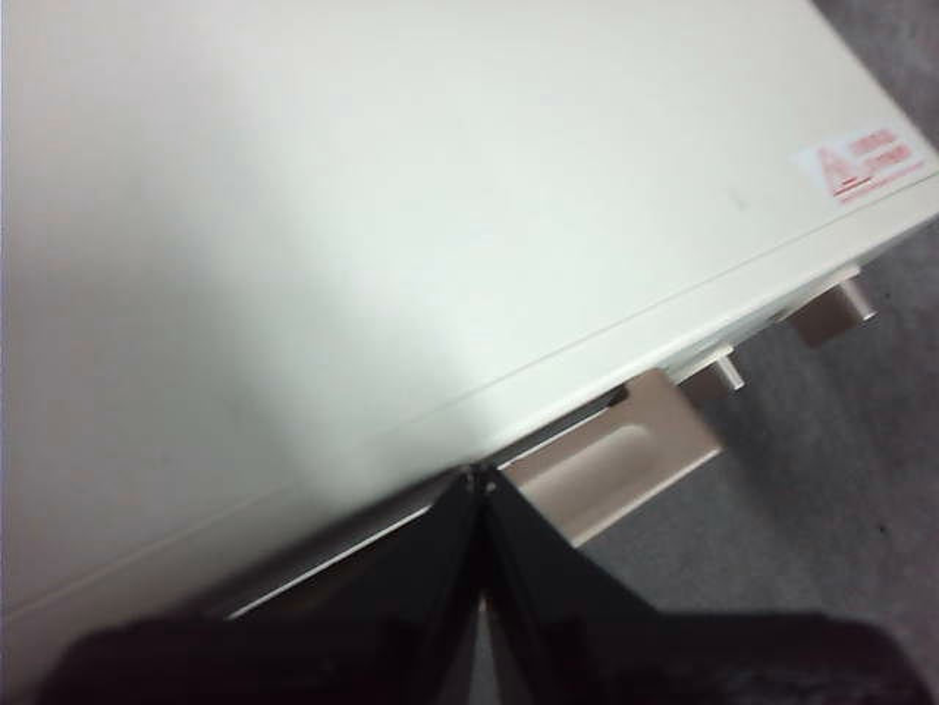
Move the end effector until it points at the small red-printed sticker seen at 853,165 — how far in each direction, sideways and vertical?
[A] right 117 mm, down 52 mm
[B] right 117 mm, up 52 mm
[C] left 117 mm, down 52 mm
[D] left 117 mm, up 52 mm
B
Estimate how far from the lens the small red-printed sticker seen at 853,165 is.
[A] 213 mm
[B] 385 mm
A
